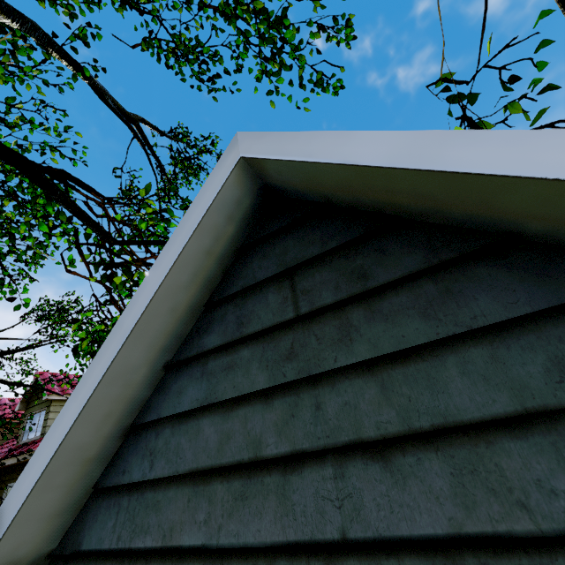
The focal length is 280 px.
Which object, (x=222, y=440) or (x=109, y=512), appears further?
(x=109, y=512)

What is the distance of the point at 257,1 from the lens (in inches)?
181

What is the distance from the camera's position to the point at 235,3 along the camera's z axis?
13.8 ft

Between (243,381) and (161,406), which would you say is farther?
(161,406)

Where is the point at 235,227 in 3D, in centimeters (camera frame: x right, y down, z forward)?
(-25, -29, 149)

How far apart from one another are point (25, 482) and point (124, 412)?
0.47m

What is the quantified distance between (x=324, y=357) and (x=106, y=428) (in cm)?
116

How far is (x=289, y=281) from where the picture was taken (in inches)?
52.2

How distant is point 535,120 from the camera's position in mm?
2107

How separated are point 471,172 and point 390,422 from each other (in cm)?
78

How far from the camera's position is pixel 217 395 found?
1280 mm

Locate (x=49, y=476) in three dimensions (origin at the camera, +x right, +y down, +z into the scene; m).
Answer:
(-1.05, 0.88, 1.28)

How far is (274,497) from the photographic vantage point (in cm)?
101

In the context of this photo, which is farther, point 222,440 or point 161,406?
point 161,406

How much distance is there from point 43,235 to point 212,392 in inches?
268

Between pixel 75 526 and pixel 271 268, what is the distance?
1.64 meters

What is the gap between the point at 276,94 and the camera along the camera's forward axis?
560cm

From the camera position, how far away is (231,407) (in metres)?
1.24

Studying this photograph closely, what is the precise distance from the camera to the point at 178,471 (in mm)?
1237

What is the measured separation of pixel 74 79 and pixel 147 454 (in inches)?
301

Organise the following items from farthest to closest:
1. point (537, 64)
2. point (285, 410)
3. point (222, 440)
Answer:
point (537, 64), point (222, 440), point (285, 410)

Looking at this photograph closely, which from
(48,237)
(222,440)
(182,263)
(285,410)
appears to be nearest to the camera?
(285,410)

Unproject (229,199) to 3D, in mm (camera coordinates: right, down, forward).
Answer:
(-261, -411, 1406)
